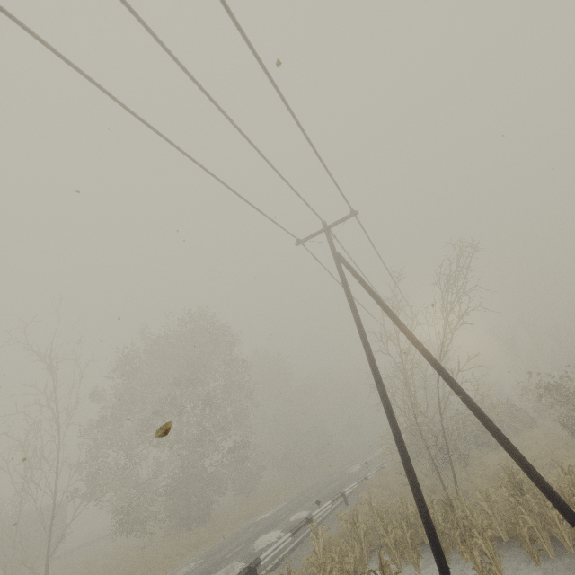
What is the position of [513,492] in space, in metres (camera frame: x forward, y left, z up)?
(9.83, -7.72, -7.02)

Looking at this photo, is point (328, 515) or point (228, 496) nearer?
point (328, 515)

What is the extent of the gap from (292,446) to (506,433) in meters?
26.5

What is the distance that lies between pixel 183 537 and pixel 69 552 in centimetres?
1830

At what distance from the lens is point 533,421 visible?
23766 millimetres

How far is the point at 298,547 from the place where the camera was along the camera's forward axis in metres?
14.0

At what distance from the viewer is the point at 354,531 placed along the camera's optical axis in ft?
36.7

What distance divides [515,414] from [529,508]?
65.2 feet

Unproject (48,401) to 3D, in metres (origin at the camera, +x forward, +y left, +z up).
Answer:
(19.84, 16.46, -7.84)

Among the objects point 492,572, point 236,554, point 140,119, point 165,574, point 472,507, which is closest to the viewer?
point 140,119

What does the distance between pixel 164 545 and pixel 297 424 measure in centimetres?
2088

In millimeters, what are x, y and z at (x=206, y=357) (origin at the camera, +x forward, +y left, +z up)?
(28562, 8078, -6917)

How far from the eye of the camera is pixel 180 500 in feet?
81.7

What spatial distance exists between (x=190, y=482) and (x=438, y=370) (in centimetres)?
2568

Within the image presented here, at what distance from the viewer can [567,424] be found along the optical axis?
1661cm

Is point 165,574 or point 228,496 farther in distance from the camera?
point 228,496

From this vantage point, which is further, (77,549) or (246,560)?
(77,549)

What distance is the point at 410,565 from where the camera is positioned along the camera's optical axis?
10.1 metres

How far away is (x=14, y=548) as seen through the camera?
61.2 feet

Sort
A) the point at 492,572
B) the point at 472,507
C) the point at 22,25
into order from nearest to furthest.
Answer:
the point at 22,25, the point at 492,572, the point at 472,507

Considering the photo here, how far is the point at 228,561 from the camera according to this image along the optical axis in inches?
564
